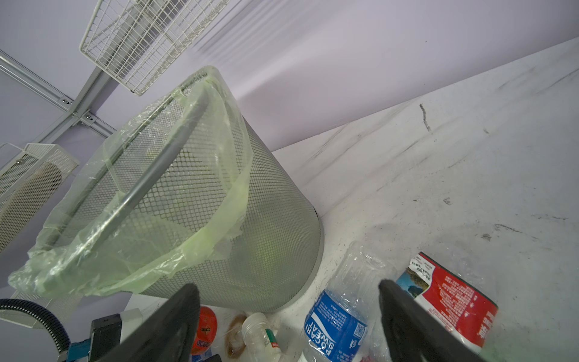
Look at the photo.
The lateral move that lines the hand up with the blue Pocari bottle is 0.062 m to the right.
Projected onto the approach axis, the distance from the fingertips to the blue Pocari bottle comes to 0.076 m.
